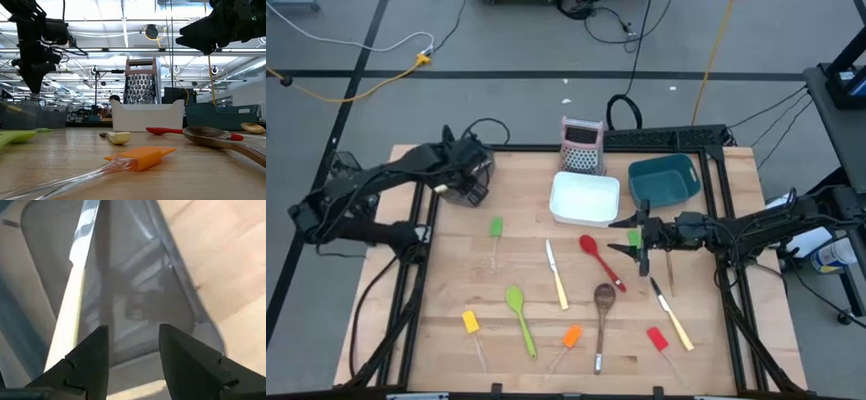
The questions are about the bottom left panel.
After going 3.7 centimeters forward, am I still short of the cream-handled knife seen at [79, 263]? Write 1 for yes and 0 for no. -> 1
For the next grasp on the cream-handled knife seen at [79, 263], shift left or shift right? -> left
